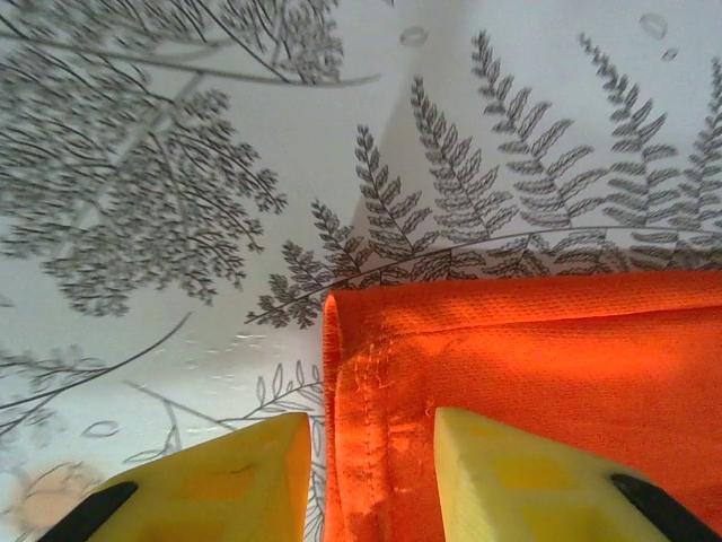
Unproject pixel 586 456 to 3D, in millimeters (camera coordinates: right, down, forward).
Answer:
(35, 29, 69)

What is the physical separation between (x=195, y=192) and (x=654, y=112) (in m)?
0.12

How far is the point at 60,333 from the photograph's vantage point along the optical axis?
9.9cm

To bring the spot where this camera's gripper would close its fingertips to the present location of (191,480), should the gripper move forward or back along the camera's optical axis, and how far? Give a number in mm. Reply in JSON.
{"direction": "back", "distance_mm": 25}

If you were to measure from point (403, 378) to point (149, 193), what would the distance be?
0.07m

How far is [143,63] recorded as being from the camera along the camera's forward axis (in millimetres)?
94

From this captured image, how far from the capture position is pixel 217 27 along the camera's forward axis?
96mm

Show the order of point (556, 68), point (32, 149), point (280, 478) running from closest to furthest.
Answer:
1. point (280, 478)
2. point (32, 149)
3. point (556, 68)

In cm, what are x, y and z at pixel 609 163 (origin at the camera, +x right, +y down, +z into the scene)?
(6.8, -3.0, 12.1)

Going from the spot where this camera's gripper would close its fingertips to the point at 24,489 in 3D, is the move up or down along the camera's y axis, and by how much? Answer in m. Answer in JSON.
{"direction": "down", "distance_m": 0.017}

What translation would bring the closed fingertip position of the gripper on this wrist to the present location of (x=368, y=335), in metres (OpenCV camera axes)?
(-0.001, -0.019, 0.011)

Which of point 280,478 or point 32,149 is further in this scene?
point 32,149

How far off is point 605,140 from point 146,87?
116mm

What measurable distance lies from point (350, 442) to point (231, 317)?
0.141 ft

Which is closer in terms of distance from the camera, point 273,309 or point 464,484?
point 464,484

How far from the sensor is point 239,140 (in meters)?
0.10

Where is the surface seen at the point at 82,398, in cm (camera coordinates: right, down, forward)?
(-6.7, 3.0, 10.3)

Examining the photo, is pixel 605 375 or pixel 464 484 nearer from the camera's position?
pixel 464 484

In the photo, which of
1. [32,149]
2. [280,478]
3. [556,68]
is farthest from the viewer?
[556,68]

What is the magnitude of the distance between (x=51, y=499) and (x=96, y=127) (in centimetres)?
8.9

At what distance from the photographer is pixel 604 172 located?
12.1cm

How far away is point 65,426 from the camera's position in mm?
103

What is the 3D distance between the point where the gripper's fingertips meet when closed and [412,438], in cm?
2.7

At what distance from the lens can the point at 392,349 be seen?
0.11 m

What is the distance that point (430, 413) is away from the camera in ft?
0.38

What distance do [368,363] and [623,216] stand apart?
0.278 feet

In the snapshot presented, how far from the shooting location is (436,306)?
0.348ft
